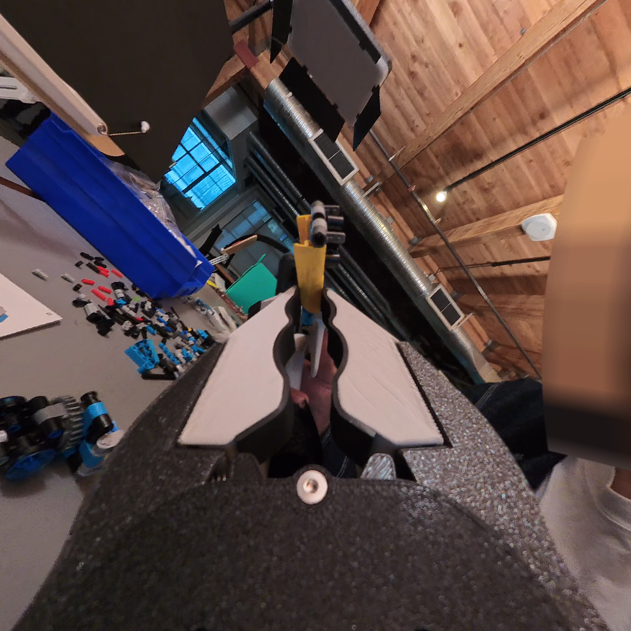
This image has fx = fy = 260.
How far is it from point [336, 194] over to point [135, 89], in inches? 148.1 in
Roughly how far is point [193, 274] from point [65, 453] in the actual scene, in inches? 20.8 in
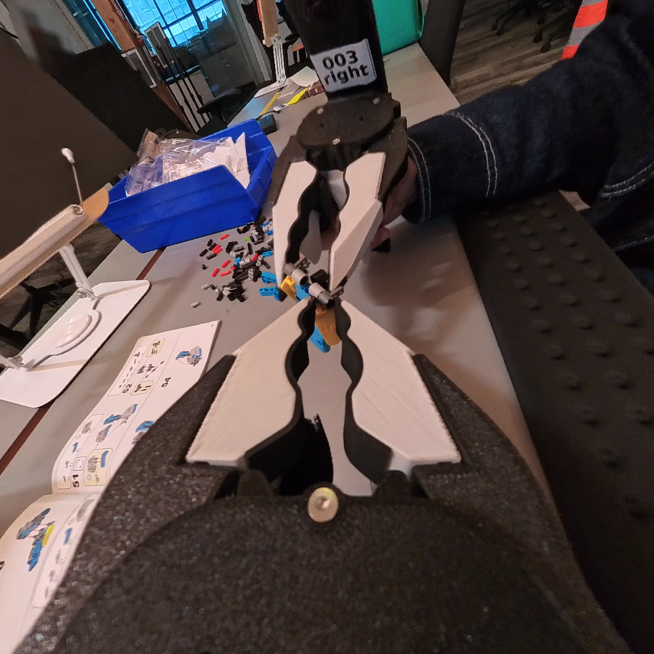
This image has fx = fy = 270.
How far is it from point [536, 174] over to point [171, 93], in inches? 165.8 in
Roughly how far is point [33, 138] from point [541, 98] in the actual scene, in inches? 22.0 in
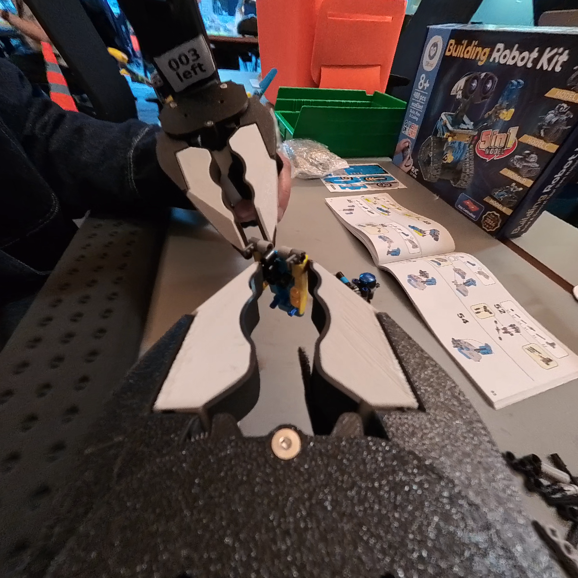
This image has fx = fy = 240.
How far is it from point [532, 87] over to point [185, 363], in inches? 19.0 in
Roughly how far is point [252, 28] from point [286, 255] in the actual scene, in inches? 120.1 in
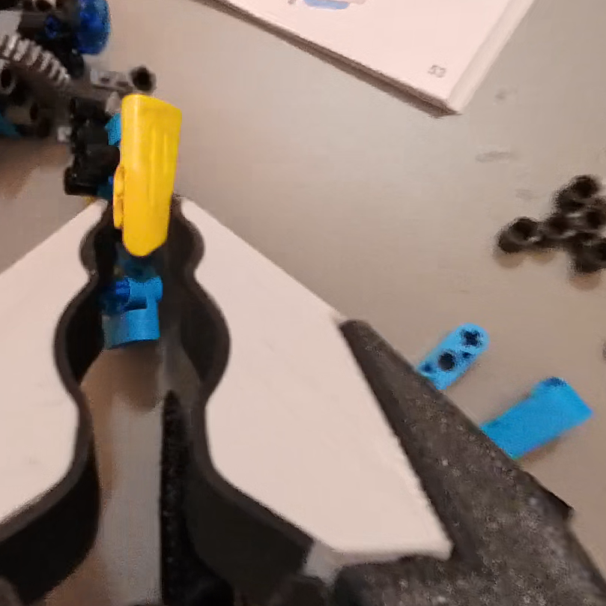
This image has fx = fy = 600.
How far is it from point [320, 267] over to point [288, 450], in inches? 3.8 in
Roughly how far is point [251, 395] from point [33, 216] in the actual scene, in inches? 4.6 in
